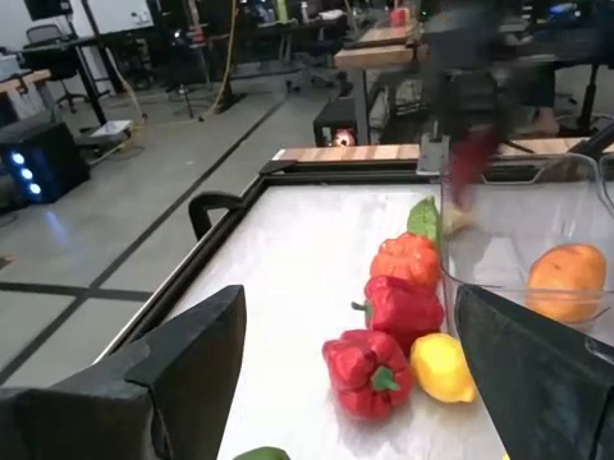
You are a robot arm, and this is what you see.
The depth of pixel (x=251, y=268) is 0.6 meters.
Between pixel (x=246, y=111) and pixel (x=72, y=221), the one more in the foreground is pixel (x=72, y=221).
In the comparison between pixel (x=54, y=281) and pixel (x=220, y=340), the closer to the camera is pixel (x=220, y=340).
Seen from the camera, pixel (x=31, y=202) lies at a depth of 3.2 meters.
